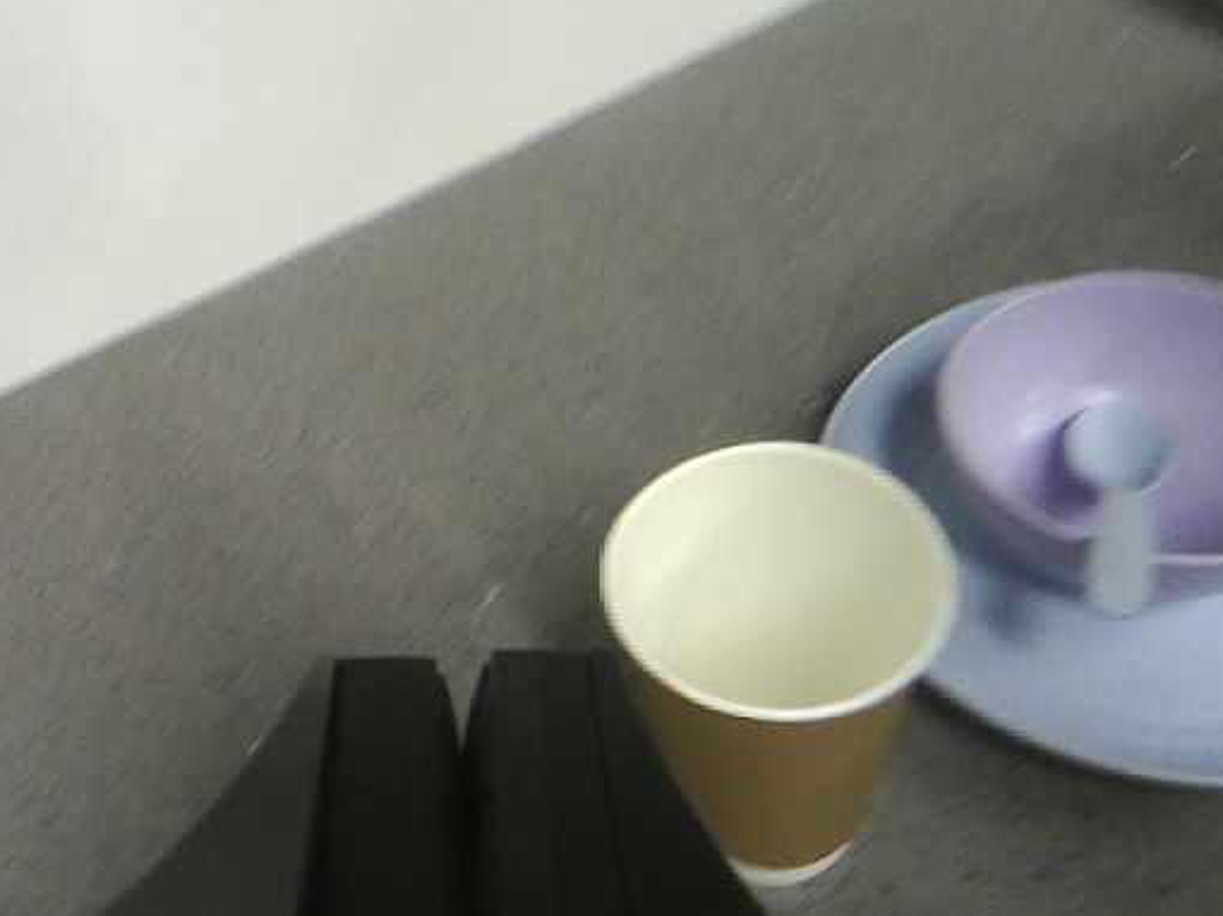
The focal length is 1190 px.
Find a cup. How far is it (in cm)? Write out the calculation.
Position in the image: (778, 634)
Endpoints: (703, 457), (876, 785)
Size in pixels = sqrt((876 - 703)**2 + (785 - 457)**2) = 371 px
Physical size ~ 10.5 cm
Distance = focal length * physical size / size in pixels = 1190 * 10.5 / 371 = 33.7 cm
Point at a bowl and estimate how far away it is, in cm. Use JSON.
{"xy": [1017, 392], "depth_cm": 47.5}
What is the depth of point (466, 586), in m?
0.49
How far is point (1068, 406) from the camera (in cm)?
47.7
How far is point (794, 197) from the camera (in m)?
0.63
